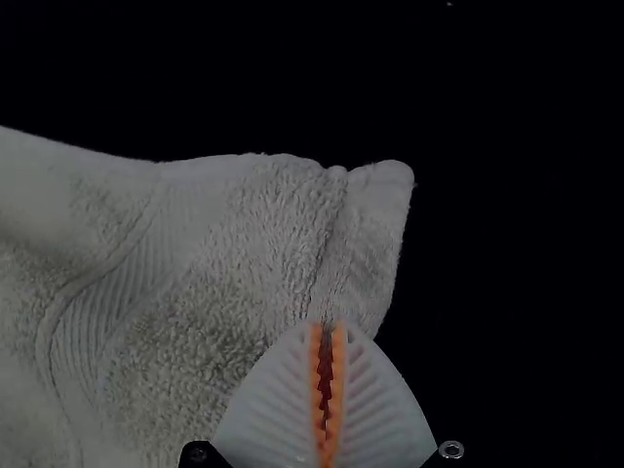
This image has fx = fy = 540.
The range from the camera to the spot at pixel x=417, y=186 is 18.3 centimetres.
